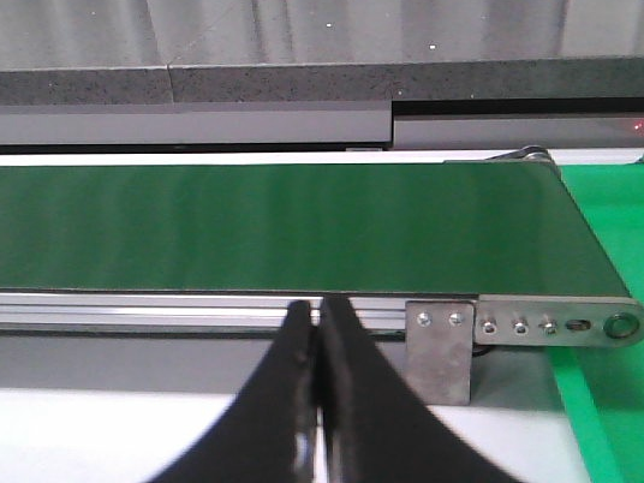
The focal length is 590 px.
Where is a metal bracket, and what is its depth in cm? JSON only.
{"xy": [439, 345], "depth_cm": 30.9}
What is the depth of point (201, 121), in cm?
63.0
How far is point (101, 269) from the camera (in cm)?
33.9
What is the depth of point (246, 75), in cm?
58.7
